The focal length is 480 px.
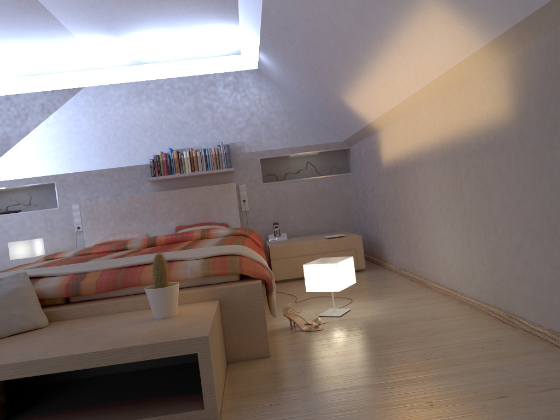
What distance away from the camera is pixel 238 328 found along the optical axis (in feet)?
7.55

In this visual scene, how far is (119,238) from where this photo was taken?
5054 mm

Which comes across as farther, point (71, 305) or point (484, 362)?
point (71, 305)

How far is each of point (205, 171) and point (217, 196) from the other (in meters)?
0.31

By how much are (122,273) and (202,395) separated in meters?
0.87

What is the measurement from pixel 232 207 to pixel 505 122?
3397 millimetres

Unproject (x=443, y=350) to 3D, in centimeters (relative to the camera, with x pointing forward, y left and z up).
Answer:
(210, -71, -61)

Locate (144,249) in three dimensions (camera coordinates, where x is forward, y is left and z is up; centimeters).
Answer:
(372, 104, -30)

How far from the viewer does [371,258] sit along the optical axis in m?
4.98

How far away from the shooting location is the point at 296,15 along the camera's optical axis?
3.34 metres

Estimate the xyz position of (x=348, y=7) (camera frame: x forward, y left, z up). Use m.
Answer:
(2.75, -0.39, 1.15)

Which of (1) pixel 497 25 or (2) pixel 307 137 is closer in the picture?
(1) pixel 497 25

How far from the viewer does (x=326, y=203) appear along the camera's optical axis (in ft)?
17.6

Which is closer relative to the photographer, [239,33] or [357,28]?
[357,28]

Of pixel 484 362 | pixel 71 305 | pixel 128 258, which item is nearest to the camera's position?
pixel 484 362

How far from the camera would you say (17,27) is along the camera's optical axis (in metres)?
3.91

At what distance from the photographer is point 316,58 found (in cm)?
379

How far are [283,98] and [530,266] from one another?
3.67m

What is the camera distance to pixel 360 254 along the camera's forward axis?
4.46 meters

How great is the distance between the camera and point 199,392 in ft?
5.96

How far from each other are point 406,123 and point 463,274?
120cm

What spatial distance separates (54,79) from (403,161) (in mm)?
3802

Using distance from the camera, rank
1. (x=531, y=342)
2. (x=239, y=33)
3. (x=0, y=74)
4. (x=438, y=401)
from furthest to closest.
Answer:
(x=0, y=74), (x=239, y=33), (x=531, y=342), (x=438, y=401)
